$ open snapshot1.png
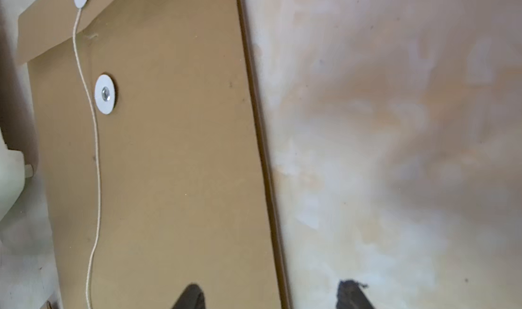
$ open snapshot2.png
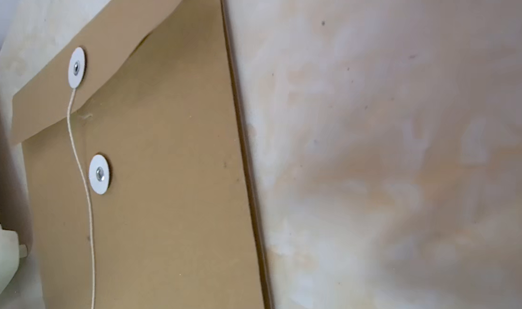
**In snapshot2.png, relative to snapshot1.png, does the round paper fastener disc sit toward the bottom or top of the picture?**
bottom

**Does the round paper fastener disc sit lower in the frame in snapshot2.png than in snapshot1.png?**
yes

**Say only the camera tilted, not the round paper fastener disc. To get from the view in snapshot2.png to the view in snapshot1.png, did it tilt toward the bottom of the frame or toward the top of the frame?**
toward the bottom of the frame

